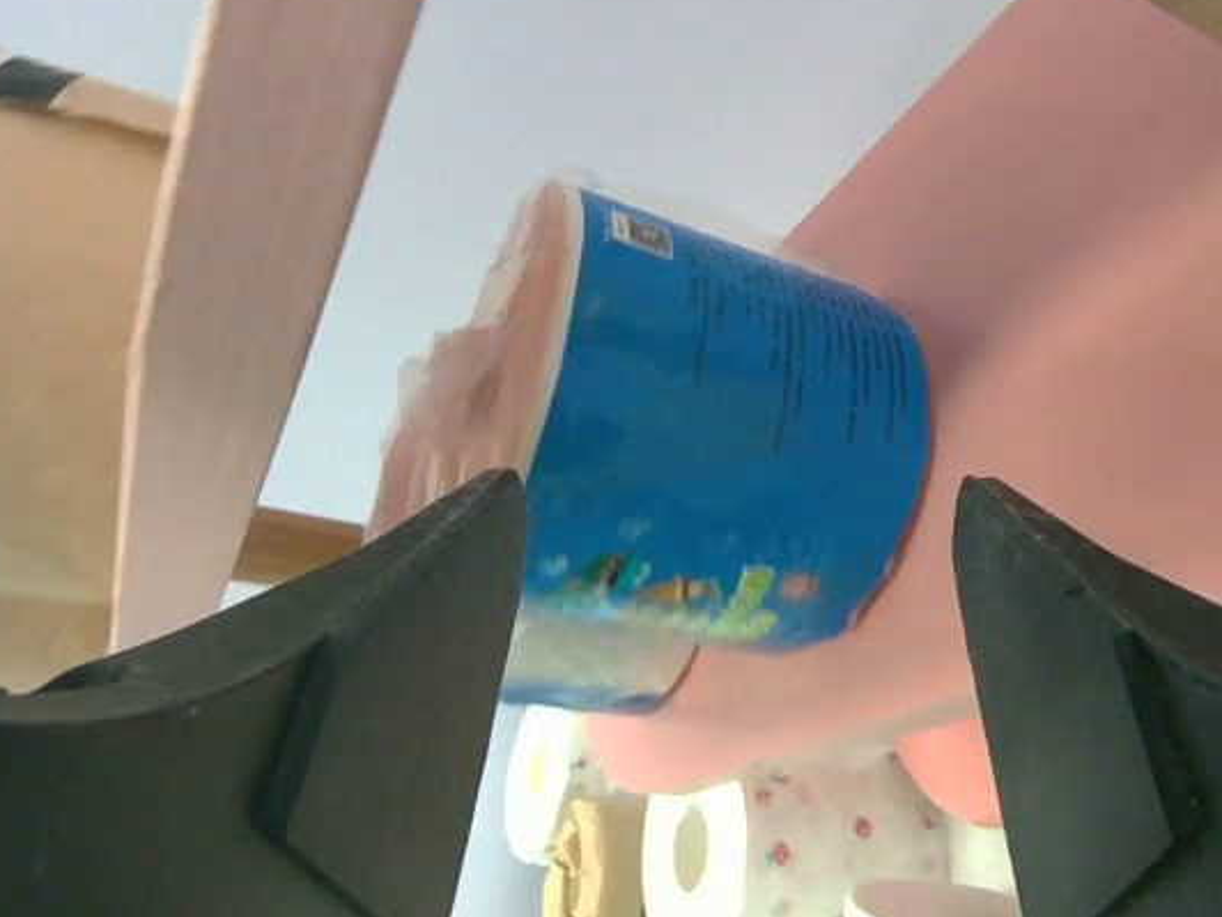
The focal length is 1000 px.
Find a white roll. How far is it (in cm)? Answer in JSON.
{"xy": [761, 846], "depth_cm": 43.7}
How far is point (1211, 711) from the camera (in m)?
0.07
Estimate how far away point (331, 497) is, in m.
0.78
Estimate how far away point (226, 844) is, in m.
0.07
